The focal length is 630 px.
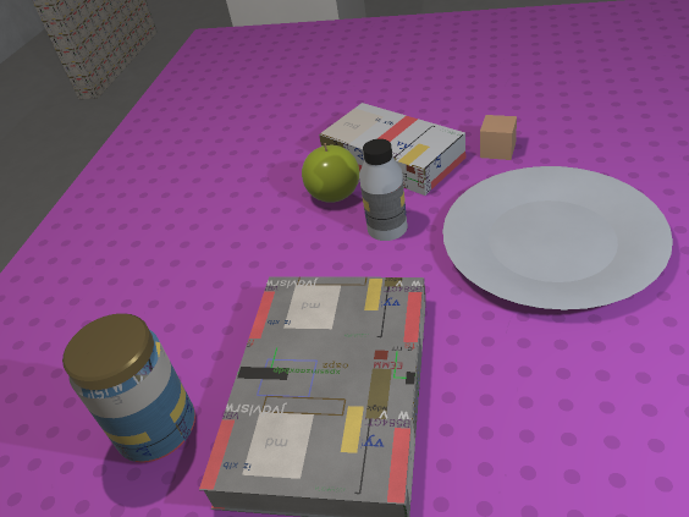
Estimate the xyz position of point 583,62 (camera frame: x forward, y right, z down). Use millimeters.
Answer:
(950, 358, -293)

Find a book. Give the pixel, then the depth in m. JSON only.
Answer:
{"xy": [324, 402], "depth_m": 0.528}

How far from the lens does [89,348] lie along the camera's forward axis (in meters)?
0.492

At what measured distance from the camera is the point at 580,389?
21.23 inches

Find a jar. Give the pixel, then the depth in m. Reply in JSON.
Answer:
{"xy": [130, 386], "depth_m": 0.482}

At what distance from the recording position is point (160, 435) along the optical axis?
52.6cm

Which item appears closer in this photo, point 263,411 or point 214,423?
point 263,411

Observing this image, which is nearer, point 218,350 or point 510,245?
point 218,350

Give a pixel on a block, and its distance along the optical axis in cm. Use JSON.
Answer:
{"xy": [497, 137], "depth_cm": 78.0}

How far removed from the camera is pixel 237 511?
502 millimetres

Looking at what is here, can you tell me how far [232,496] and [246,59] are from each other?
83.9cm

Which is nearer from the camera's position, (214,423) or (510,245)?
(214,423)

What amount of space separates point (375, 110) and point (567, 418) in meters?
0.492

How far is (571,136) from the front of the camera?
815 mm

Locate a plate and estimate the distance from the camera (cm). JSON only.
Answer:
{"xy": [557, 237], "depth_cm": 67.4}

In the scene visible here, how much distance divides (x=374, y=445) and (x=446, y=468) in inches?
2.49

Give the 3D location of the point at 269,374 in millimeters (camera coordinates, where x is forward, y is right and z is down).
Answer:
(558, -66, 102)

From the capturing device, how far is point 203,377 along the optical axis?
1.998 ft

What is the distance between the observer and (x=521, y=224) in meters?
0.698

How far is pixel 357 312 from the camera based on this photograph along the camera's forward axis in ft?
1.960

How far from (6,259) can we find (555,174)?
6.667 ft
